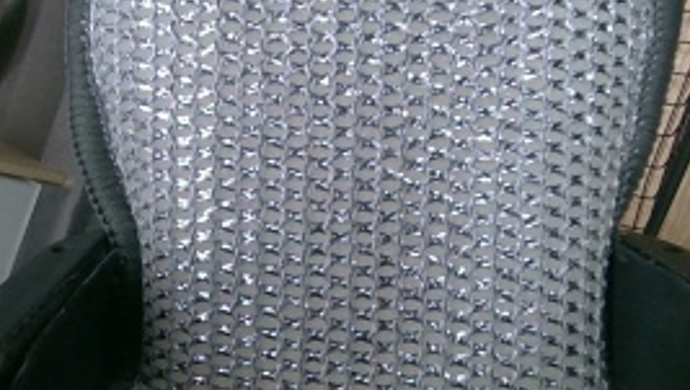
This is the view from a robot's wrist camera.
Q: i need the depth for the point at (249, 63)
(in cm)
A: 7.8 centimeters
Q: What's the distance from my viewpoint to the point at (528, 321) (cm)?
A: 8.1 centimeters
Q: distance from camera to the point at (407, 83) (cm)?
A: 8.0 centimeters
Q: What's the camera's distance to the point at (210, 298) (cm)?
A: 7.7 centimeters
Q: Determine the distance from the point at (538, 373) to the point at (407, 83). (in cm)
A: 4.5 centimeters
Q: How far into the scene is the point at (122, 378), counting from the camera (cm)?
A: 7.9 centimeters
